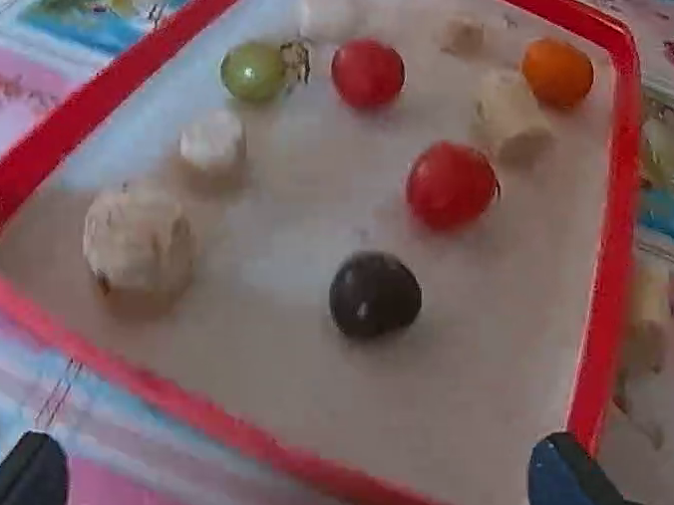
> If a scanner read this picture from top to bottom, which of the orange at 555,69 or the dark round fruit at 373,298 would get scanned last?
The dark round fruit.
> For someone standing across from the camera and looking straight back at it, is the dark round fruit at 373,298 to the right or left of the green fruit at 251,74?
Left.
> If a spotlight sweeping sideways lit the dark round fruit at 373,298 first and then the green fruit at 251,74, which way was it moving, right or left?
Left.
